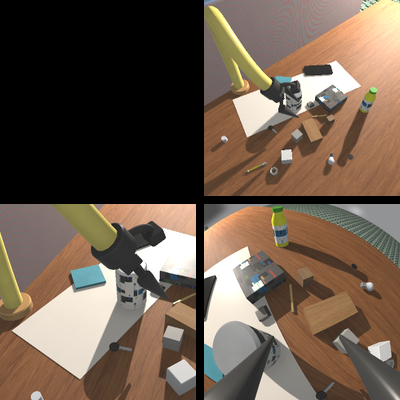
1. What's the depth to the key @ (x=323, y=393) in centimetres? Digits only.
14.5
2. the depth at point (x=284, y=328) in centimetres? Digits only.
20.5
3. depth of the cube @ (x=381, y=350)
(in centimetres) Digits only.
14.7
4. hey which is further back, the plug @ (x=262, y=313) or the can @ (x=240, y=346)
plug
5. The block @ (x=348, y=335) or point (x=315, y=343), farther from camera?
point (x=315, y=343)
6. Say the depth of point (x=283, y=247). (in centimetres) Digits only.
31.1
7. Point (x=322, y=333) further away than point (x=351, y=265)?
No
